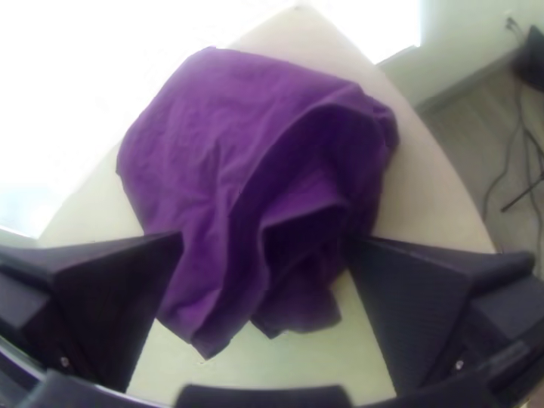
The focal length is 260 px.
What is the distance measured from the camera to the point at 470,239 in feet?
0.524

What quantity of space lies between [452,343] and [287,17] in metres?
0.414

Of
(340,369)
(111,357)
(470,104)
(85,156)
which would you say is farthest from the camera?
(470,104)

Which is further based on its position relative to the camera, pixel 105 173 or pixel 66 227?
pixel 66 227

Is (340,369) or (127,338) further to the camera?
(340,369)

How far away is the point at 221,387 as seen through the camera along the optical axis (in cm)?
23.2

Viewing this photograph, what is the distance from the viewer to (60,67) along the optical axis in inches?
14.23

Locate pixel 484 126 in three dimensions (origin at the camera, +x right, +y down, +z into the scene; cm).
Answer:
(91.8, -29.4, 79.6)

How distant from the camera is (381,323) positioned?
0.080 metres

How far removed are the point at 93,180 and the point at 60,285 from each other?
0.576 metres

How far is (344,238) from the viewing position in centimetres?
10.6

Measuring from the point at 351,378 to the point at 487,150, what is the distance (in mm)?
1080

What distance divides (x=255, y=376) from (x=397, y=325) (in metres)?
0.209

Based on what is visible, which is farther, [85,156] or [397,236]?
[85,156]

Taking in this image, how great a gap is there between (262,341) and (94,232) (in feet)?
1.333

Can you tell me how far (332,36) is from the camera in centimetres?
26.6

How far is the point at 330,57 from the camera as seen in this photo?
0.260 metres

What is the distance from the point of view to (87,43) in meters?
0.349

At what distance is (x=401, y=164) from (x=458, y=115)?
1.017 meters

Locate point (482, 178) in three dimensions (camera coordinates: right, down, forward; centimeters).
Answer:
(84.6, -7.0, 78.6)

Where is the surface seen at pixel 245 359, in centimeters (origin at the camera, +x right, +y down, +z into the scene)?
(-2.6, 15.9, 22.9)

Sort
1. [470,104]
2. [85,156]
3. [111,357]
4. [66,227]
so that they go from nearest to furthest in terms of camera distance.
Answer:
[111,357]
[66,227]
[85,156]
[470,104]

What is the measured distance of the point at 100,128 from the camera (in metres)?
0.566
